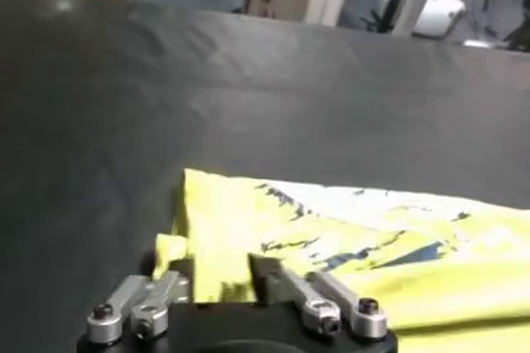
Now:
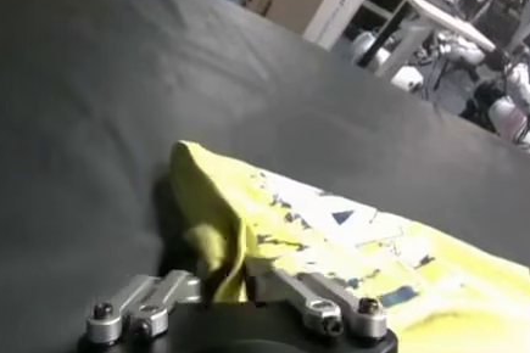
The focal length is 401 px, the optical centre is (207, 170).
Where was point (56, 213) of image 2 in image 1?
[73, 236]
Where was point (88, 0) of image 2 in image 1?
[77, 57]
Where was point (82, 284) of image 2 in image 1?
[98, 284]
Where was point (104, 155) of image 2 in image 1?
[105, 182]
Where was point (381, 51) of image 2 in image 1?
out of view
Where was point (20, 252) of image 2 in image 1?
[50, 271]
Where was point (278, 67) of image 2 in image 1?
[259, 58]
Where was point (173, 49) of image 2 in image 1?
[156, 74]
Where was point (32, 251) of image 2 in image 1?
[58, 268]
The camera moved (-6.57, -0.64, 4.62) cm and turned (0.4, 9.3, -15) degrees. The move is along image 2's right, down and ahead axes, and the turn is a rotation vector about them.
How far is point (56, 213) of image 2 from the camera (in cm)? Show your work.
Match in image 1: (73, 236)
Lens distortion: small
Without the rotation = (73, 236) rotated by (-0.4, -9.3, 15) degrees = (-18, 195)
Disparity in x = -18 - 56 = -74 px
Pixels from centre = -18 - 207 = -225 px
Depth = (focal length * move right - pixels from centre * move ahead) / disparity = (401 * (-6.57) - (-225) * 4.62) / (-74) = (-2634.57 - (-1039.5)) / (-74) = -1595.07 / (-74) = 21.6 cm
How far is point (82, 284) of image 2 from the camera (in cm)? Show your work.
Match in image 1: (98, 284)
Lens distortion: small
Without the rotation = (98, 284) rotated by (-0.4, -9.3, 15) degrees = (-4, 252)
Disparity in x = -4 - 82 = -86 px
Pixels from centre = -4 - 207 = -211 px
Depth = (focal length * move right - pixels from centre * move ahead) / disparity = (401 * (-6.57) - (-211) * 4.62) / (-86) = (-2634.57 - (-974.82)) / (-86) = -1659.75 / (-86) = 19.3 cm
